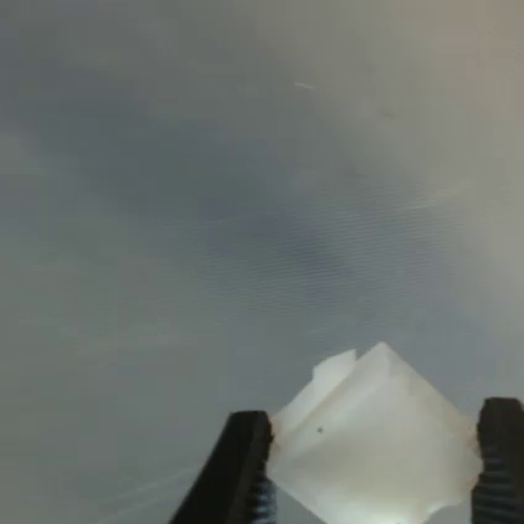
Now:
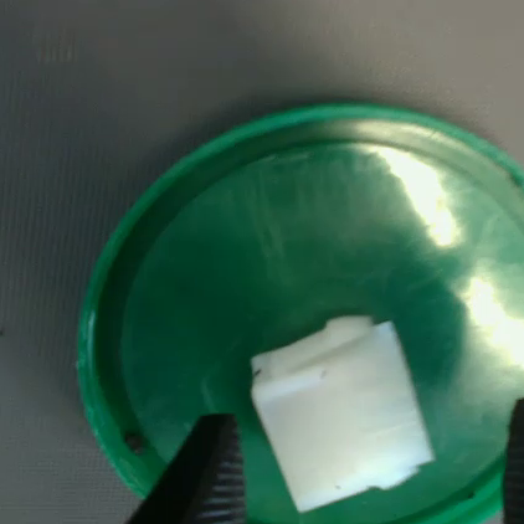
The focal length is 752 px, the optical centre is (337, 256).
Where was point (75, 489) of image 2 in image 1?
out of view
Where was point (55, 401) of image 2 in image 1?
out of view
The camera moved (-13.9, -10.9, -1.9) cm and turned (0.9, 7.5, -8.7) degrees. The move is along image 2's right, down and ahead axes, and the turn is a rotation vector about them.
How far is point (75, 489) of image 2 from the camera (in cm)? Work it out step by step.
Same point in image 1: out of view, so can't triangulate
Estimated depth ≈ 14.1 cm
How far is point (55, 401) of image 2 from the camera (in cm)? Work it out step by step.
Same point in image 1: out of view, so can't triangulate
Estimated depth ≈ 13.4 cm
